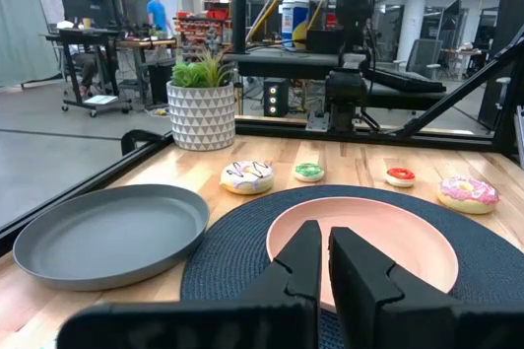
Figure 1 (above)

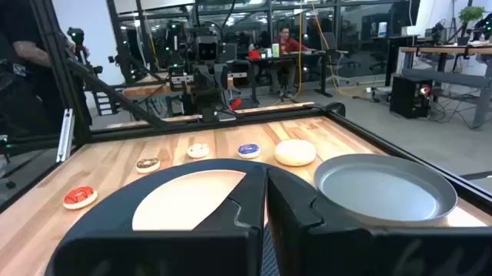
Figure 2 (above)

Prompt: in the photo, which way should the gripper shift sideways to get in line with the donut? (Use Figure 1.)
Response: Right

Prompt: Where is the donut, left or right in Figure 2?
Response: Left

